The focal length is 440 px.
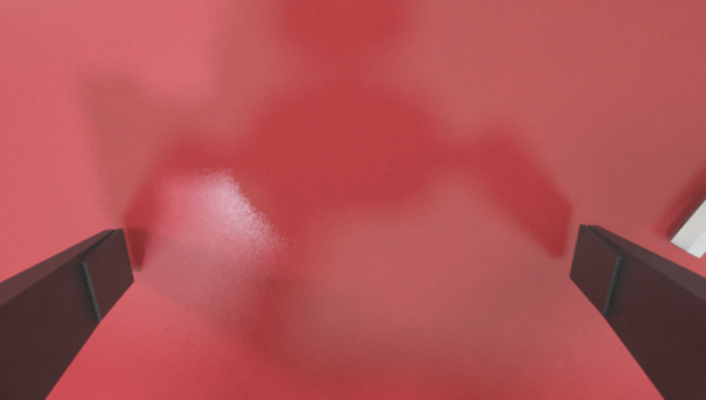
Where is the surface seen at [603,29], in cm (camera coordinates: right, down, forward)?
(5.3, -3.6, 9.2)

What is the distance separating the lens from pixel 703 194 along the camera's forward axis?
0.350 ft

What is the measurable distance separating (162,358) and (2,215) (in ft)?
0.17

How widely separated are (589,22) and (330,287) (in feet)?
0.28

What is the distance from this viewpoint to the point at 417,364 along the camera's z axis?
124mm

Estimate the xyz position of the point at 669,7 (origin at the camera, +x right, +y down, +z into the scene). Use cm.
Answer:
(6.6, -4.0, 9.1)

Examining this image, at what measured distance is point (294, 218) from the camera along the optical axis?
0.350 feet

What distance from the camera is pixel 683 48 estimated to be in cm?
9.4

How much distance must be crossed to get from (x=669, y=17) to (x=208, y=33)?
0.316 ft

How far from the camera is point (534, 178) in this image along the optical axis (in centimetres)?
10.4

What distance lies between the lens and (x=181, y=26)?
0.09 meters

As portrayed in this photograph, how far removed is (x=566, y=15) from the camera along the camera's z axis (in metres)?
0.09

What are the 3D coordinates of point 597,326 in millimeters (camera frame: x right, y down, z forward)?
(67, 35, 120)

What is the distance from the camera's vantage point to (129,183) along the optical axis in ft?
0.34

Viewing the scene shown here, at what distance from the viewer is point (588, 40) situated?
0.09m
